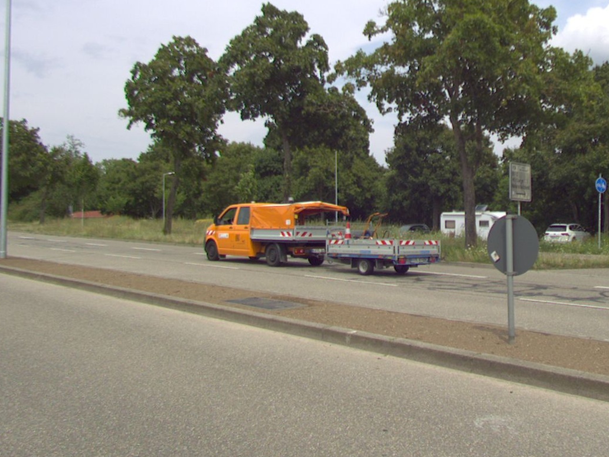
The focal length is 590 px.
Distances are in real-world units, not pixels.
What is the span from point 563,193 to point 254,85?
2625 centimetres

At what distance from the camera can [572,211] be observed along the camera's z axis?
140 feet

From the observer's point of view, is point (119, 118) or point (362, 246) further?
point (119, 118)

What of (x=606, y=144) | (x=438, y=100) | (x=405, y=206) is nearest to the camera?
(x=438, y=100)

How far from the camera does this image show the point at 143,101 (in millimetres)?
37309

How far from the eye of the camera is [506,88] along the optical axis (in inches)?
731

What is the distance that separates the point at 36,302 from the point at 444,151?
121 feet

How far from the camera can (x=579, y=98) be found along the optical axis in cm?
1799

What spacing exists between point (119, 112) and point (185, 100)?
21.2 feet

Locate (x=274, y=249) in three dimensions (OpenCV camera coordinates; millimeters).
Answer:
(-826, 597, 17957)

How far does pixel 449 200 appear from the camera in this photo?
4637 centimetres

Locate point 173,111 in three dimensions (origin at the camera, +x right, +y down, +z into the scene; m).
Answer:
(-7.24, -6.46, 34.53)

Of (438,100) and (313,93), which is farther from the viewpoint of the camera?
(313,93)

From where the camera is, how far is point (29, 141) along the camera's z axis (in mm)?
55980

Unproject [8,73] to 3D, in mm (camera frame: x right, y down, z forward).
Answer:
(-8468, -4401, 18471)

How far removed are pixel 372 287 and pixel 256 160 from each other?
54059 mm

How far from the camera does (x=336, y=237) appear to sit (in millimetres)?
16524

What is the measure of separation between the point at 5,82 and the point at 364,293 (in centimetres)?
1309

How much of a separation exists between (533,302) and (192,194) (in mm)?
68562

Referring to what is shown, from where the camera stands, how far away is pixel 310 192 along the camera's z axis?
55477 millimetres

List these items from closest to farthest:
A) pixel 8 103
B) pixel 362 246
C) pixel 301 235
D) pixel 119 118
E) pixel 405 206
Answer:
1. pixel 362 246
2. pixel 301 235
3. pixel 8 103
4. pixel 119 118
5. pixel 405 206

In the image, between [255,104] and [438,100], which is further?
[255,104]

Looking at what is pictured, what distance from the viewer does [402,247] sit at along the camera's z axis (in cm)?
1409
